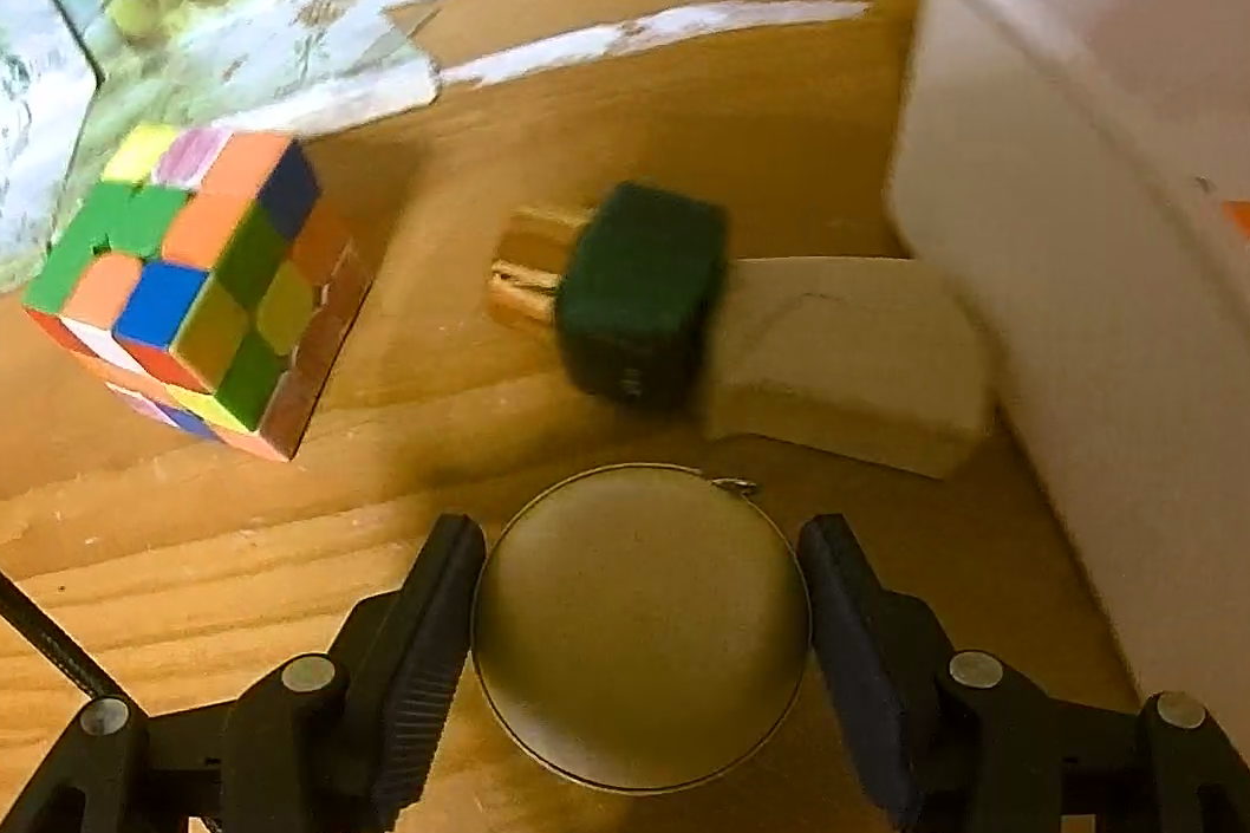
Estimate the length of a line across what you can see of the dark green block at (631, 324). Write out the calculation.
True span: about 4.5 cm
Edge pixels: (612, 403), (664, 189)
Span in pixels = sqrt((664 - 612)^2 + (403 - 189)^2) = 220 px
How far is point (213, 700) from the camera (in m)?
0.13
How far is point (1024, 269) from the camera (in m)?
0.13
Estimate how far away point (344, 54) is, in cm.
23.1
